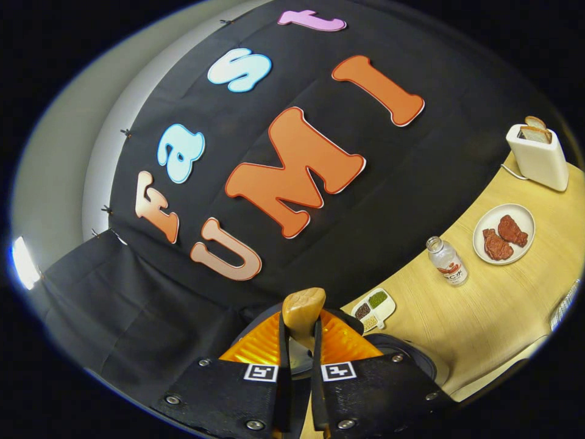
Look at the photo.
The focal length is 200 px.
Looking at this photo, what's the depth of point (280, 334) in m? Tell me briefly.
The camera sees point (280, 334) at a depth of 0.093 meters.
Quick one: depth of point (170, 166) in m? Tell me briefly.
The depth at point (170, 166) is 0.626 meters.
How far into the scene is point (156, 174), counting from the camera in m? Use a full sentence.
The estimated depth of point (156, 174) from the camera is 0.649 meters.
